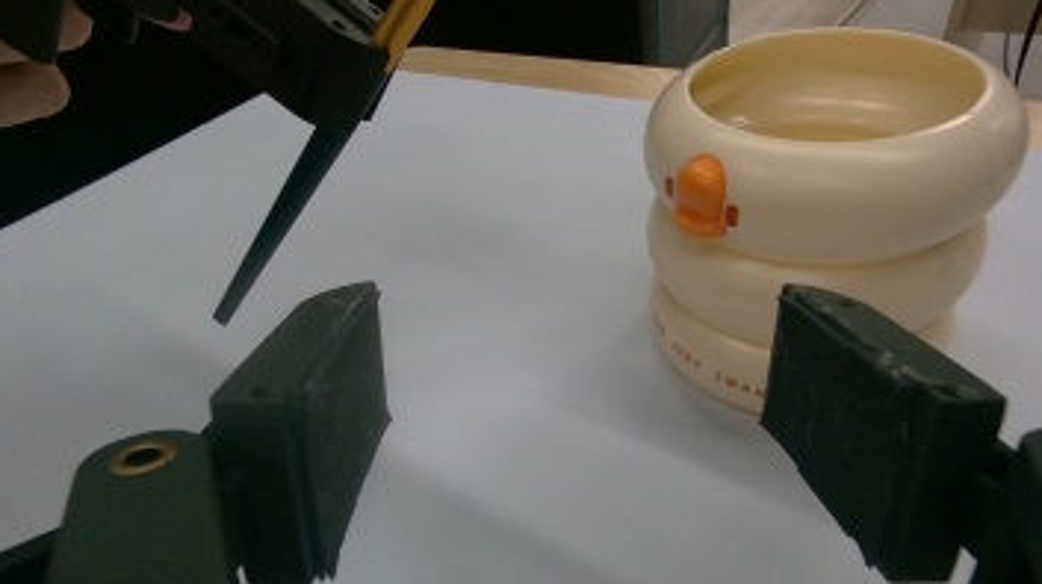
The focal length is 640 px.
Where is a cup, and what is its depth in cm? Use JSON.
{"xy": [830, 204], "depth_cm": 15.6}
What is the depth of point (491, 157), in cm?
40.3
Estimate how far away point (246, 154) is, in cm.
44.9
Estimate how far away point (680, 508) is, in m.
0.202
